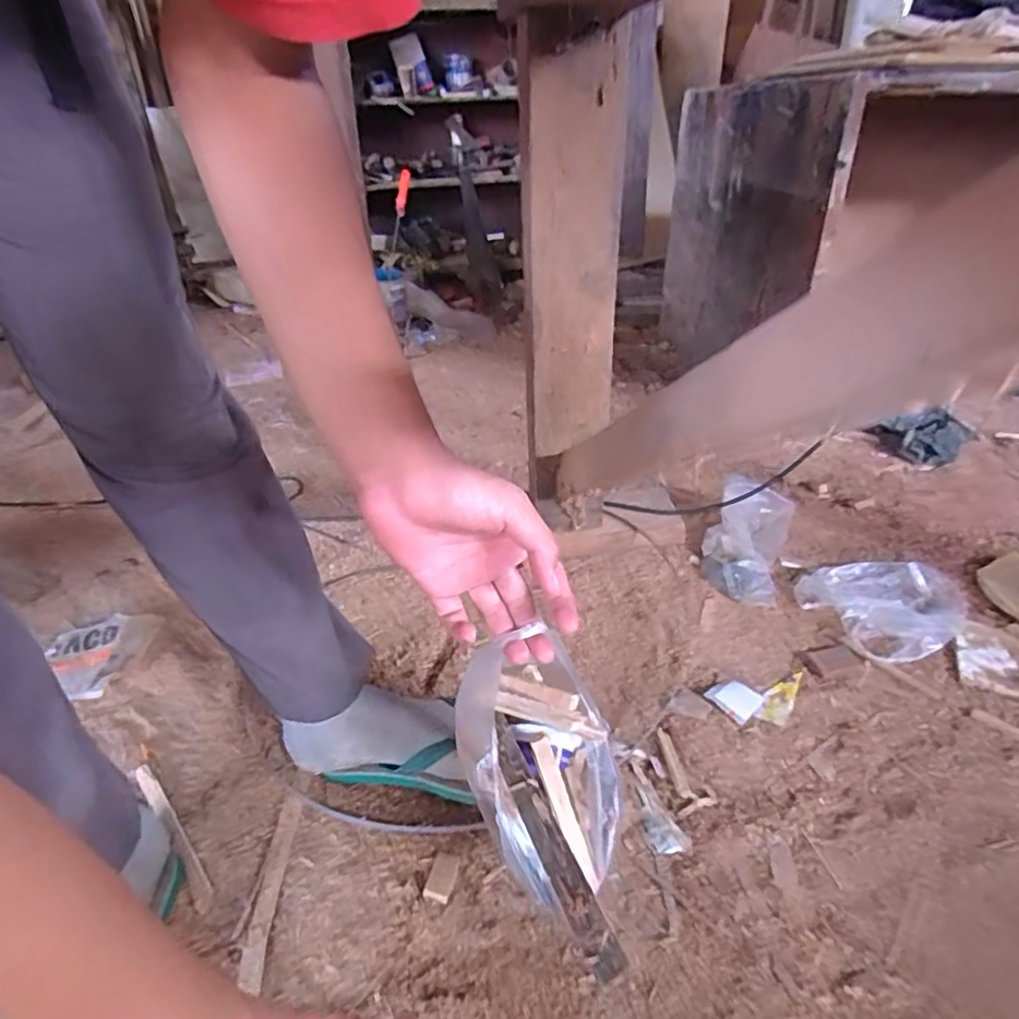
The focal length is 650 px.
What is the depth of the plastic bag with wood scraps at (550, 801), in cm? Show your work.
Edge pixels: (486, 642), (619, 975)
True span: about 25.6 cm
Span in the image = sqrt((619 - 486)^2 + (975 - 642)^2) = 359 px
Distance from the camera = focal length * true span / span in the image = 650 * 25.6 / 359 = 46.4 cm
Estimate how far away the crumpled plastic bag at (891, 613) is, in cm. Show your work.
Edge pixels: (799, 604), (966, 605)
True span: about 24.6 cm
Span in the image = sqrt((966 - 799)^2 + (605 - 604)^2) = 167 px
Distance from the camera = focal length * true span / span in the image = 650 * 24.6 / 167 = 95.7 cm
